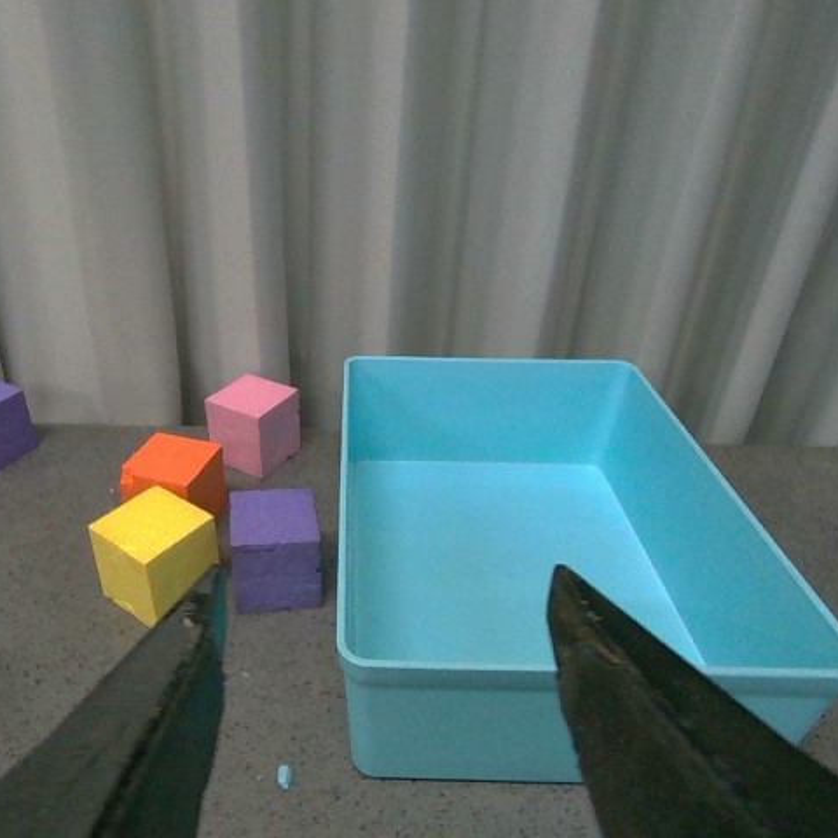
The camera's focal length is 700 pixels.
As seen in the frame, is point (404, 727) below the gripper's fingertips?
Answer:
Yes.
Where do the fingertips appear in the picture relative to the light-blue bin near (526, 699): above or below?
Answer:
In the picture, the fingertips are above the light-blue bin near (526, 699).
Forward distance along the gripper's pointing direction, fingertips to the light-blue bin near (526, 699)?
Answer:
137 mm along the approach axis.
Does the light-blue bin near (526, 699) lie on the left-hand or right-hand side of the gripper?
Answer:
From what I can see, right.
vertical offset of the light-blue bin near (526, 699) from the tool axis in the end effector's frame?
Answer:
Shift 197 mm down.
